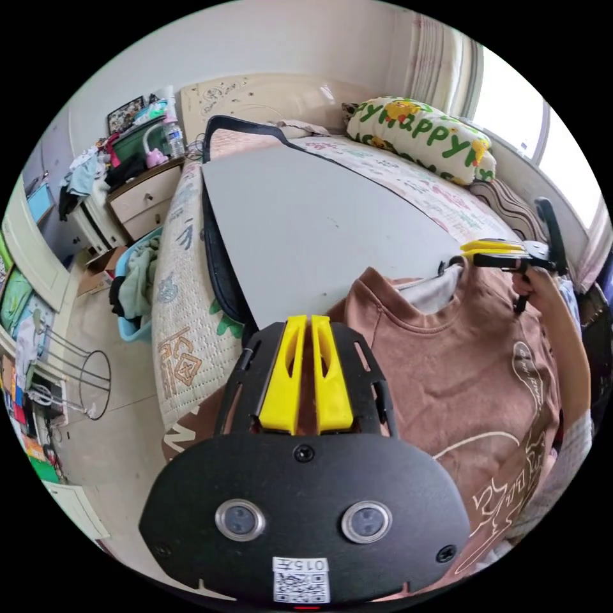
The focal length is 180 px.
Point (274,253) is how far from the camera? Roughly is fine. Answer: Approximately 25 centimetres
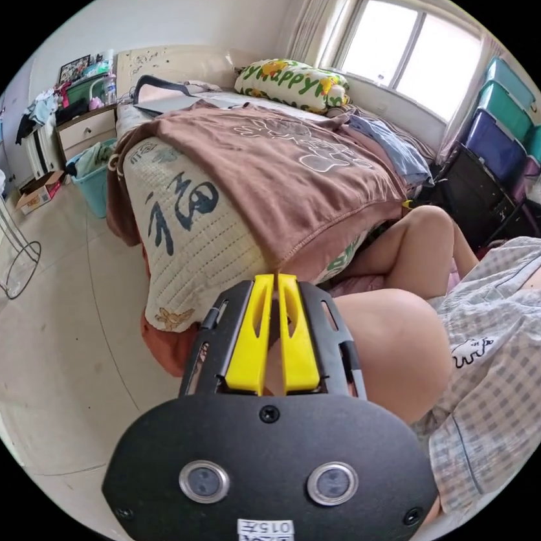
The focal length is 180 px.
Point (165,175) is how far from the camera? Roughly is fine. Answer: Approximately 21 centimetres
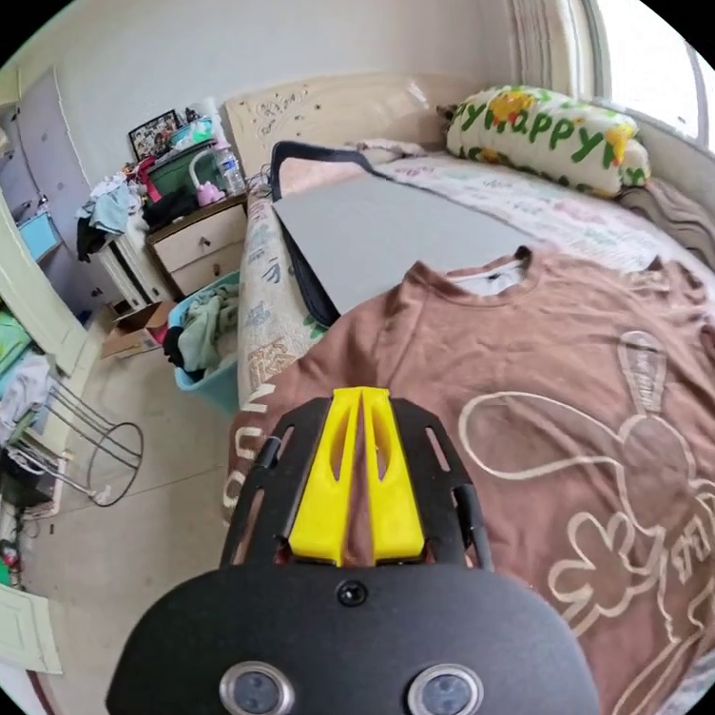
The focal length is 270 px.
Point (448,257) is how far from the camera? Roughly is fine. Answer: Approximately 44 centimetres
